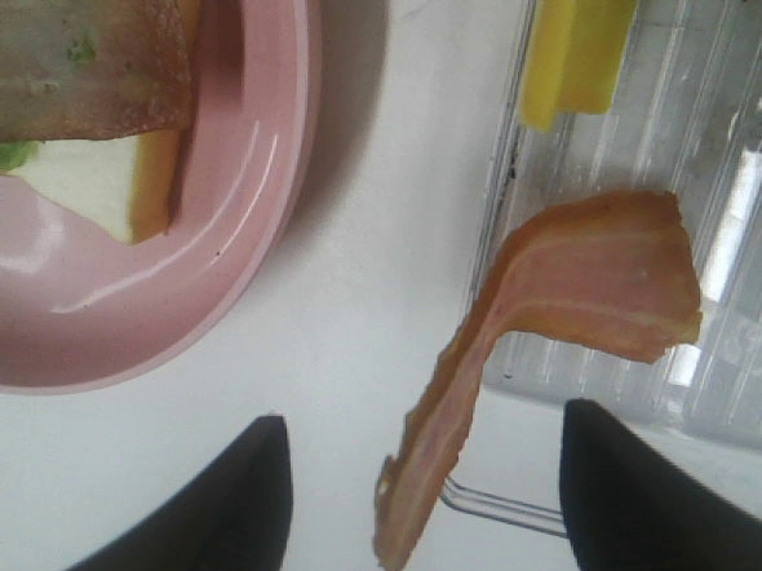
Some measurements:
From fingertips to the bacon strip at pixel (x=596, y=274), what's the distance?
approx. 8.1cm
